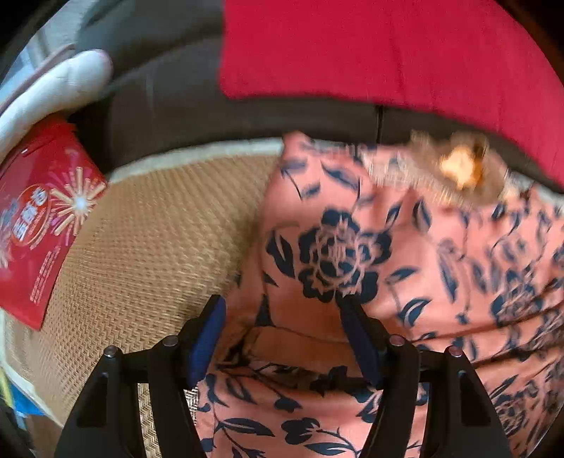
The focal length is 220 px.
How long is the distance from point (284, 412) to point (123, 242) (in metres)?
0.247

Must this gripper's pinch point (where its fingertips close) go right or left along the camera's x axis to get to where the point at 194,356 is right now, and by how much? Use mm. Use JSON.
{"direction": "left", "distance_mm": 32}

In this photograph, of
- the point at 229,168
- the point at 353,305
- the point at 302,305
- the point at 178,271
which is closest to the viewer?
the point at 353,305

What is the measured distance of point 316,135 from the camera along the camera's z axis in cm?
27.8

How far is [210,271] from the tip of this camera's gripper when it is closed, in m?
0.078

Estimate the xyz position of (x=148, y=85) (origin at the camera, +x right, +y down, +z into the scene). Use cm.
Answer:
(-21.5, -25.4, 23.5)

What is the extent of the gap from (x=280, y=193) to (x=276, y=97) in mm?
163

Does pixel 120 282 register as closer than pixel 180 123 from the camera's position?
Yes

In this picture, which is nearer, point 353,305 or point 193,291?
point 353,305

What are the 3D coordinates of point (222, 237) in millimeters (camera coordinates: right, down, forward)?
(-53, -2, 195)

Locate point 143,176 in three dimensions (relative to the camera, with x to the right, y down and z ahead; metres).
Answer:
(-0.214, -0.100, 0.278)

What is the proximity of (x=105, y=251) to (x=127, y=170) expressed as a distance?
176 millimetres

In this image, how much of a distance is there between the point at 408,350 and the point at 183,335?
0.089 meters

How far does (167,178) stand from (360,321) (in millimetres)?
280

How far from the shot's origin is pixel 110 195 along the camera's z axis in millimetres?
278

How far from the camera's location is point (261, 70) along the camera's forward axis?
0.743 feet

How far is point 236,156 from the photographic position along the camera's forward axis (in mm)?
252

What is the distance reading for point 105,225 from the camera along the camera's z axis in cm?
23.9

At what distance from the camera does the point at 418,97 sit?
0.210 metres

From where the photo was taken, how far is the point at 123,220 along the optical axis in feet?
0.768

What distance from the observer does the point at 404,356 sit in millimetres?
61

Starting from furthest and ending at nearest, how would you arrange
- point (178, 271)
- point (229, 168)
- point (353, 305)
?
point (229, 168) > point (178, 271) > point (353, 305)

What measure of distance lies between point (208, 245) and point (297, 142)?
0.462 ft

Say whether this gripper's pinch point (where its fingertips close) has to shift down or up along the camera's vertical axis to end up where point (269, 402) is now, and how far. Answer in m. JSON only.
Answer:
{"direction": "down", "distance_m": 0.066}

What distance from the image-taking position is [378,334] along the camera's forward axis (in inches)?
3.05

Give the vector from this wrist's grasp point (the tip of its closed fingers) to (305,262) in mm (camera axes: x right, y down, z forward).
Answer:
(19, -18, 29)
